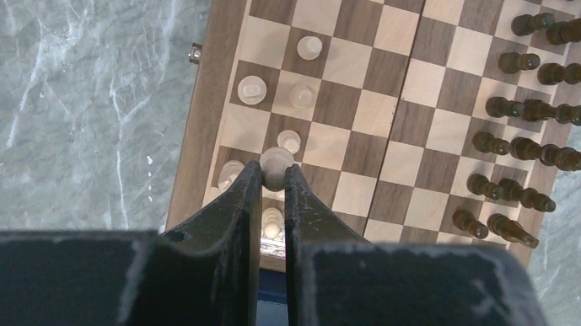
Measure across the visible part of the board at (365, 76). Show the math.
Actual size ~ 28.9 cm
Opposite edges: (200, 60), (577, 98)
Apparent size = sqrt((577 - 200)**2 + (98 - 60)**2) = 379 px
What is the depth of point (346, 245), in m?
0.03
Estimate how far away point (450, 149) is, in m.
0.27
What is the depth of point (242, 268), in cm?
6.7
